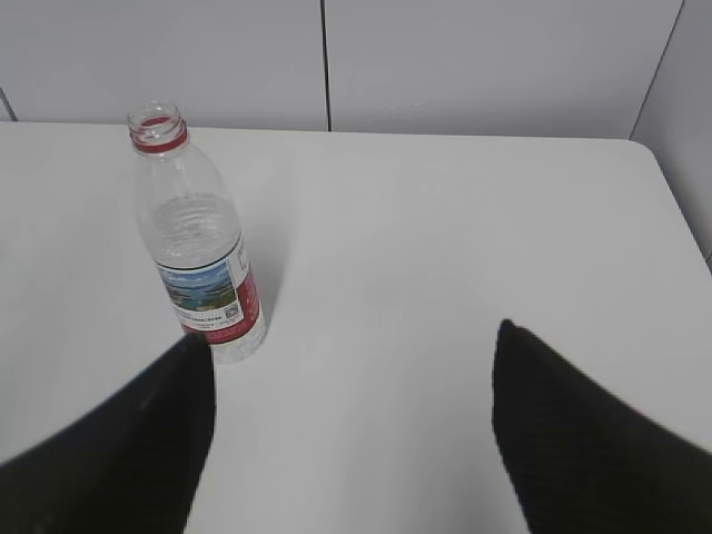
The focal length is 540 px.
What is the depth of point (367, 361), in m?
0.45
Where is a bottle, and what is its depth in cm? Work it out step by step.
Pixel: (197, 238)
Edges: (149, 252), (236, 212)
Span in the image = sqrt((236 - 149)^2 + (252 - 212)^2) = 96 px
Real span: about 6.1 cm
Depth = focal length * real span / span in the image = 540 * 6.1 / 96 = 34.3 cm
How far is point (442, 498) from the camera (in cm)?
37.5
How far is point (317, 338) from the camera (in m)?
0.47
